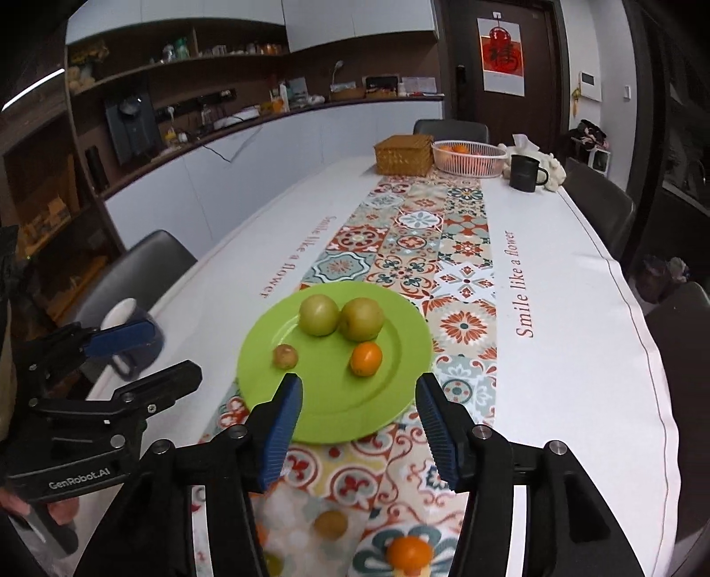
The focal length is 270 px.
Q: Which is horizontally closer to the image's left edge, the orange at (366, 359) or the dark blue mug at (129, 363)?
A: the dark blue mug
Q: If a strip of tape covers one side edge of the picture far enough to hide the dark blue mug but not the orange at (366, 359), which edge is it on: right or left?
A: left
